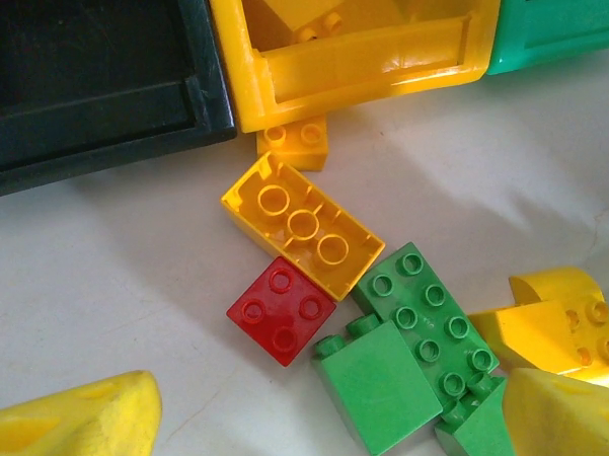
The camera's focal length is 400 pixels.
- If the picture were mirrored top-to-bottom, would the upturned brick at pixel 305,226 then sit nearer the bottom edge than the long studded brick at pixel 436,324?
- yes
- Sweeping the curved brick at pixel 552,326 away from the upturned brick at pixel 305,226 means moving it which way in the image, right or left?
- right
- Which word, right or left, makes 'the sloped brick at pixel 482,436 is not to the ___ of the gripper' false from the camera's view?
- right
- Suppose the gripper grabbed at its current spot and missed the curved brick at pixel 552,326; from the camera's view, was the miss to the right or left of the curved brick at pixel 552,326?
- left
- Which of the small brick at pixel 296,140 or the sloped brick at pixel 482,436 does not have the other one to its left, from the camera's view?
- the small brick
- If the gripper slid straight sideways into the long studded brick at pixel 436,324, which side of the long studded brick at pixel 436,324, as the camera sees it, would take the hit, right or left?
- left
